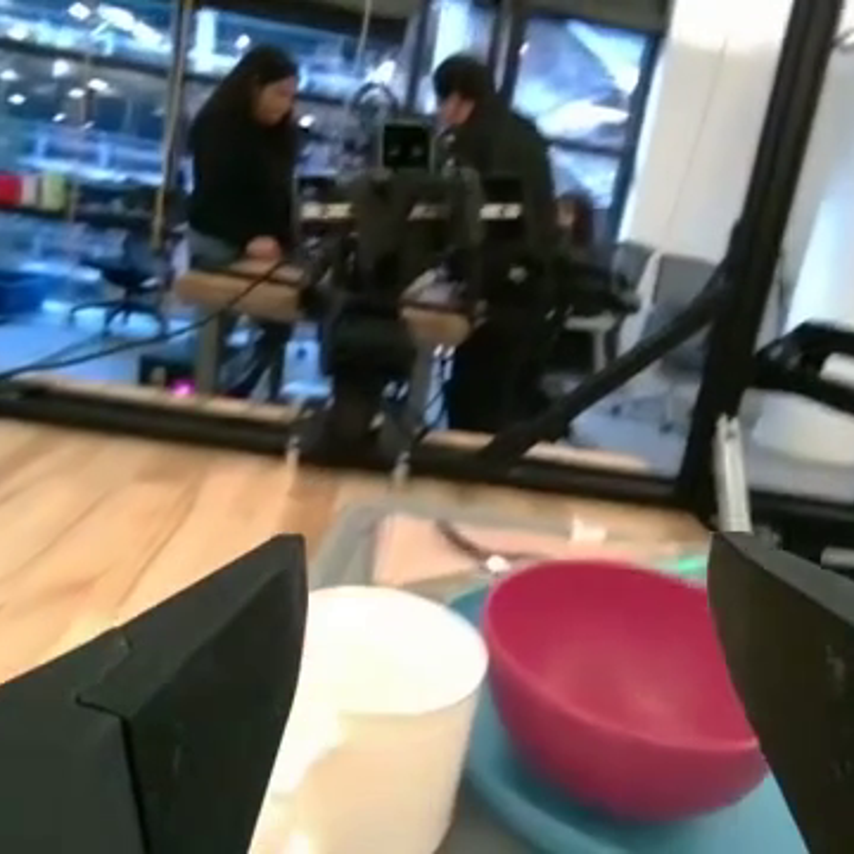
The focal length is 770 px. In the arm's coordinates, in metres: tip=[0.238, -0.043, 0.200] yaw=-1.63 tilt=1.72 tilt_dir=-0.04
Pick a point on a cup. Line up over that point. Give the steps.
Cup: at (378, 698)
Spot straight below the gripper: below the image
Gap right in the image ≈ -0.014 m
Gap up in the image ≈ 0.155 m
Image right, in the arm's axes = (cos(yaw), sin(yaw)) = (cos(-1.63), sin(-1.63)) = (-0.059, -0.998)
Image up, in the arm's axes = (-sin(yaw), cos(yaw)) = (0.998, -0.059)
Move = gap right · image right + gap up · image up = -0.014 · (-0.059, -0.998) + 0.155 · (0.998, -0.059) = (0.156, 0.005) m
Target = tip + move = (0.238, -0.043) + (0.156, 0.005) = (0.394, -0.038) m
Distance to move = √(0.156² + 0.005²) = 0.156 m
Lined up before moving (within 0.02 m)? 0.156 ≥ 0.02, so no
